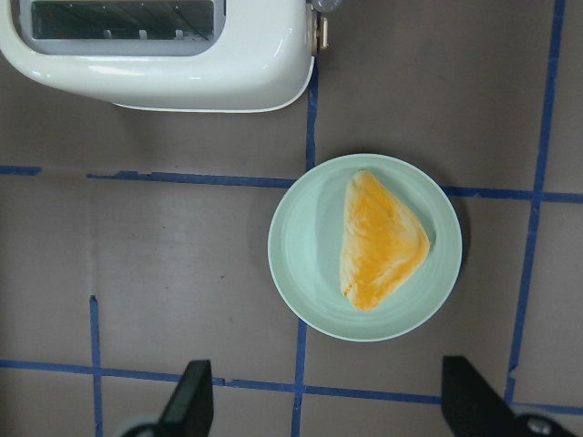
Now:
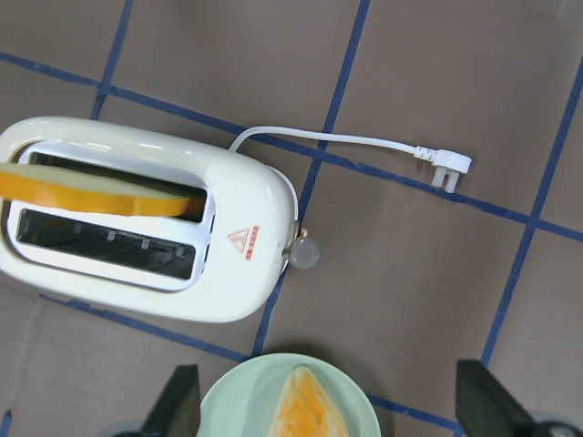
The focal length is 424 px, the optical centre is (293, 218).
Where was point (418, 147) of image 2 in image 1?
out of view
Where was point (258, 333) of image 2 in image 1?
[307, 154]
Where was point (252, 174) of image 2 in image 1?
out of view
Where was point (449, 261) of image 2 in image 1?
[486, 21]
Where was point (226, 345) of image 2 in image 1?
[278, 174]
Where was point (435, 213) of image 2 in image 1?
out of view
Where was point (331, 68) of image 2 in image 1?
out of view
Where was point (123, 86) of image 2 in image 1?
out of view
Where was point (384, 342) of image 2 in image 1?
[437, 127]
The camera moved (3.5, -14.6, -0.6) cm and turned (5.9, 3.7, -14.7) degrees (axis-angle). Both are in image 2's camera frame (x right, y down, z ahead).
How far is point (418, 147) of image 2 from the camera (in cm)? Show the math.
Match in image 1: out of view, so can't triangulate
Depth by eye ~ 43.9 cm
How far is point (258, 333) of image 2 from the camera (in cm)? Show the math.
Match in image 1: (307, 154)
Lens distortion: small
Without the rotation = (307, 154) rotated by (-5.9, -3.7, 14.7) degrees = (290, 200)
Parallax in y = 200 - 333 = -133 px
Pixels from centre = 200 - 218 = -18 px
Depth = (focal length * move down - pixels from centre * move ahead) / parallax = (424 * (-14.6) - (-18) * (-0.6)) / (-133) = (-6190.4 - 10.8) / (-133) = -6201.2 / (-133) = 46.6 cm
